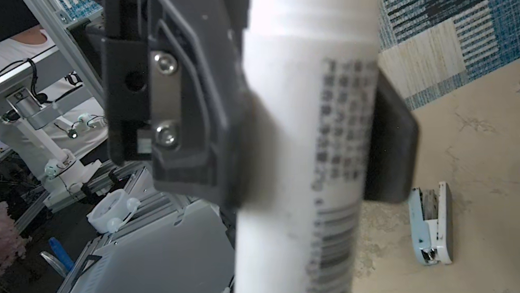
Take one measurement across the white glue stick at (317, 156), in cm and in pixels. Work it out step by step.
Actual size: about 2.0 cm
Endpoints: (251, 152), (367, 160)
Size in the image = sqrt((367 - 251)^2 + (160 - 152)^2) = 116 px
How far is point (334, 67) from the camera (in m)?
0.055
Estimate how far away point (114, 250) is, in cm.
77.1
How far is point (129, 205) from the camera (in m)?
0.892
